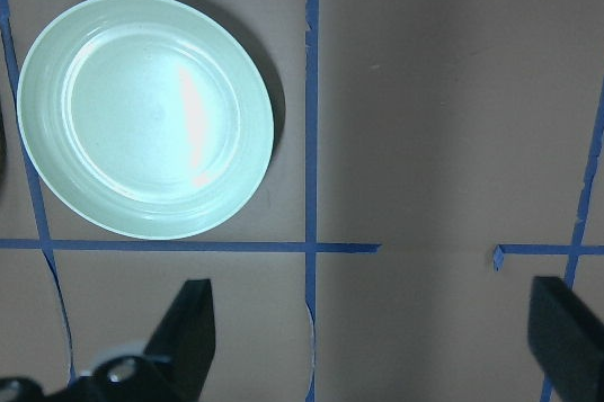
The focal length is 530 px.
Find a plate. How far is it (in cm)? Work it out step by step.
Position in the image: (147, 118)
Edge pixels: (18, 115), (272, 115)
Size in pixels = 272 - 18 = 254 px
Physical size ~ 19.6 cm
Depth = focal length * physical size / size in pixels = 530 * 19.6 / 254 = 40.9 cm
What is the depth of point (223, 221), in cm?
46.4
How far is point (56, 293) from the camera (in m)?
0.49
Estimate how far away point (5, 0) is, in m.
0.40
